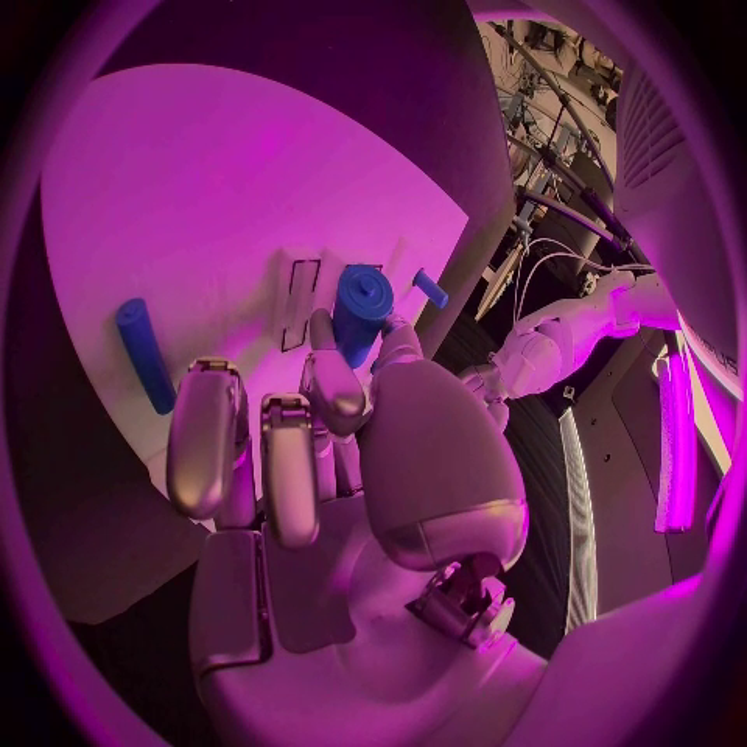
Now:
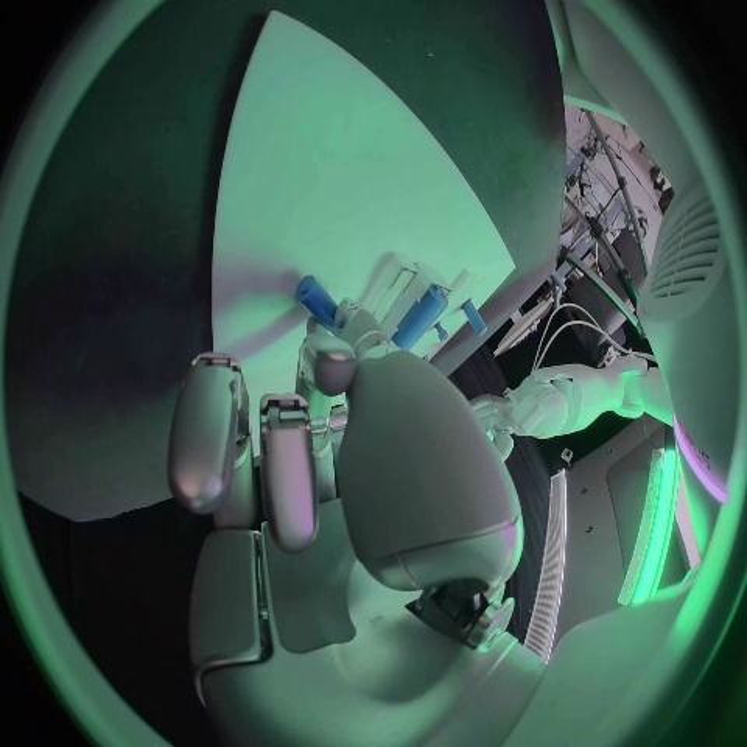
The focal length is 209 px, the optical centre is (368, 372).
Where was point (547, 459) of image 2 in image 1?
[550, 404]
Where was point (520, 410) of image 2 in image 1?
[508, 371]
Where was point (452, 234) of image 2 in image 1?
[362, 196]
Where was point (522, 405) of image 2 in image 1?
[509, 365]
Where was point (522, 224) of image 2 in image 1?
[460, 164]
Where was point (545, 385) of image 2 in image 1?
[530, 335]
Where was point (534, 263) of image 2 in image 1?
[490, 209]
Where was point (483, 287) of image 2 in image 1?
[435, 251]
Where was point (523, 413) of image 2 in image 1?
[512, 373]
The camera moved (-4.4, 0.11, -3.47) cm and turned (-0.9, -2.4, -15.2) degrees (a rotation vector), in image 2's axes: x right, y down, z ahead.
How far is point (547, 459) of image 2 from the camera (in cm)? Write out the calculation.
Match in image 1: (550, 404)
Lens distortion: too large to triangulate
Estimated depth: about 214.2 cm
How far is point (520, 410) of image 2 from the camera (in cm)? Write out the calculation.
Match in image 1: (508, 371)
Lens distortion: too large to triangulate
Estimated depth: about 33.8 cm
